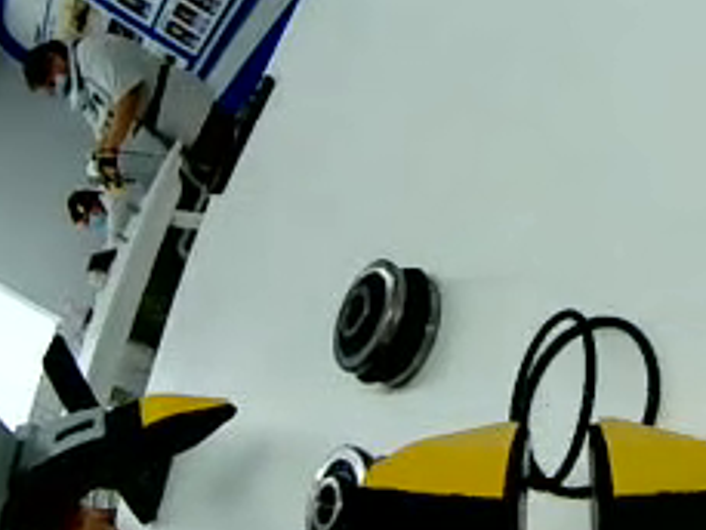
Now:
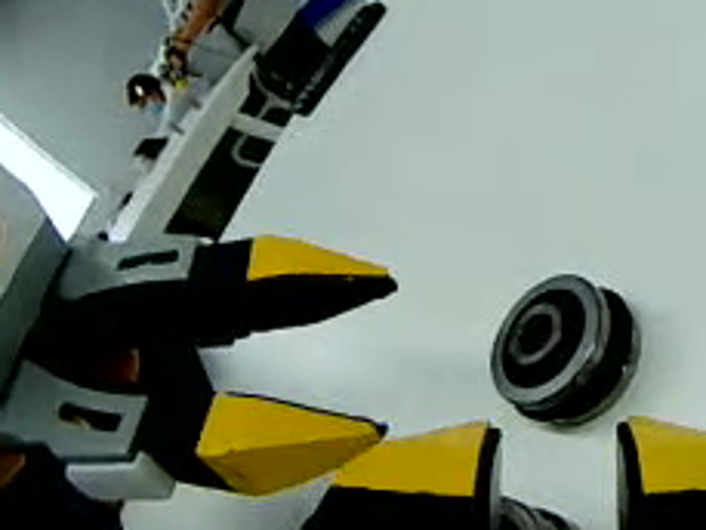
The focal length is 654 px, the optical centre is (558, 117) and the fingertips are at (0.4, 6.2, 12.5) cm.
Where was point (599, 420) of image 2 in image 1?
[420, 377]
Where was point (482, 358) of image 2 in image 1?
[327, 344]
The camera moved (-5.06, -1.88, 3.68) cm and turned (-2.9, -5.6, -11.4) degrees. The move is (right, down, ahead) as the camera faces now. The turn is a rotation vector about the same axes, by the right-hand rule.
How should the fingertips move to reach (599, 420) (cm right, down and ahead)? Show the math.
Same point in image 1: (420, 377)
Lens distortion: too large to triangulate
Depth: about 16.6 cm
Right of the camera: about 1.1 cm
Down from the camera: about 8.3 cm
From the fingertips = (right, down, depth) - fingertips = (1.1, 8.3, 16.6) - (0.4, 6.2, 12.5) = (0.7, 2.1, 4.1) cm
Between the fingers? no
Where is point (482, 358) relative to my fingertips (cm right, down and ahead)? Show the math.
Same point in image 1: (327, 344)
Lens distortion: too large to triangulate
Depth: about 21.7 cm
Right of the camera: about -2.6 cm
Down from the camera: about 8.5 cm
From the fingertips = (right, down, depth) - fingertips = (-2.6, 8.5, 21.7) - (0.4, 6.2, 12.5) = (-3.0, 2.3, 9.2) cm
Between the fingers? no
